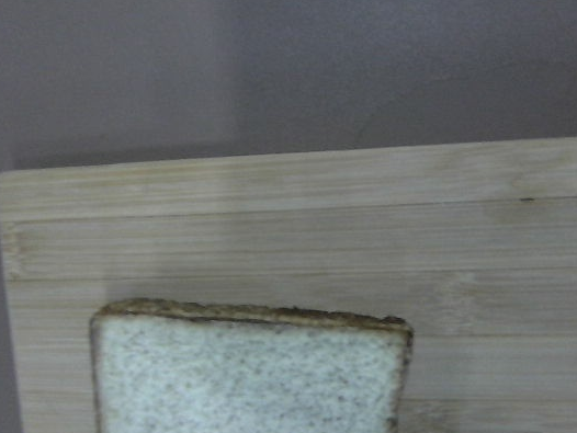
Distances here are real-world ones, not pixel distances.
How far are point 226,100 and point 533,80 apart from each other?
111 mm

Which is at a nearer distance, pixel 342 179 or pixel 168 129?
pixel 342 179

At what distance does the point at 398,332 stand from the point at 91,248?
115mm

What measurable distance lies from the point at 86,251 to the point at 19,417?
0.297 ft

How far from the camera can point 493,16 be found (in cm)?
17.6

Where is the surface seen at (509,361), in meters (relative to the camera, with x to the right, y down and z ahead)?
(0.074, 0.048, 0.167)

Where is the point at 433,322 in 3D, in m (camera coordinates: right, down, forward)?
(0.049, 0.036, 0.170)

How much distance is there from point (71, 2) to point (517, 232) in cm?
18.7

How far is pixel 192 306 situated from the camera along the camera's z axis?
0.180 metres

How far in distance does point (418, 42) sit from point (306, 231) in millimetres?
79

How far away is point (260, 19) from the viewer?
0.624ft

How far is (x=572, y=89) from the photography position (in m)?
0.173

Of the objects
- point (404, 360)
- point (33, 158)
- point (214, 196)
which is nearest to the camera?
point (404, 360)

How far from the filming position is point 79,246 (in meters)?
0.191

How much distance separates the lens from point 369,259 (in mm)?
172

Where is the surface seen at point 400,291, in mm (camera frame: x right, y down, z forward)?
(38, 25, 171)

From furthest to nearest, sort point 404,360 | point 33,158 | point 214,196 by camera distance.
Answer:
point 33,158
point 214,196
point 404,360

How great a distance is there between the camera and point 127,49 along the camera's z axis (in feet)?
0.657

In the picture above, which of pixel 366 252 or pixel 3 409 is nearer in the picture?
pixel 366 252

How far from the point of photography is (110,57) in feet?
0.662

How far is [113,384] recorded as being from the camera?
0.583ft

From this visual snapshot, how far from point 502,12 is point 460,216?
74 mm

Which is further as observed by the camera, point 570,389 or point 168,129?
point 168,129
